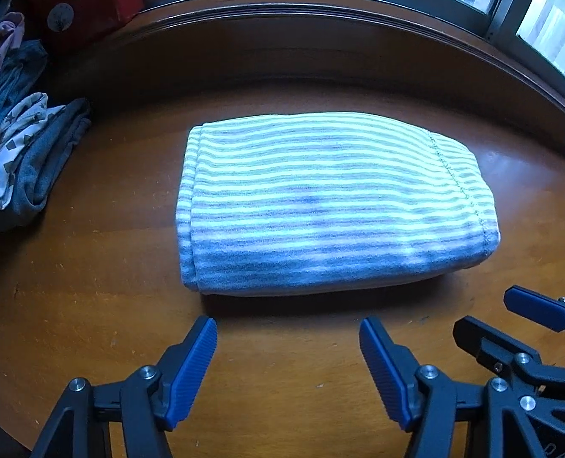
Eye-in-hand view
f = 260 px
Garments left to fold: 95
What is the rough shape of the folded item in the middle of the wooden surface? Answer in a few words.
A rectangle with rounded corners
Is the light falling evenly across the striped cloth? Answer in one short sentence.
No, the upper part of the cloth looks much brighter than the edge nearest the camera.
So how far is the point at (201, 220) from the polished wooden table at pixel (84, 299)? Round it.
13 cm
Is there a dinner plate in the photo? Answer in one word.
No
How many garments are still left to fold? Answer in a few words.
95 garments
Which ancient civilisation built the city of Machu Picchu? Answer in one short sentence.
Machu Picchu was built by the Inca.
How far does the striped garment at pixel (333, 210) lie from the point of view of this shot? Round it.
13 cm
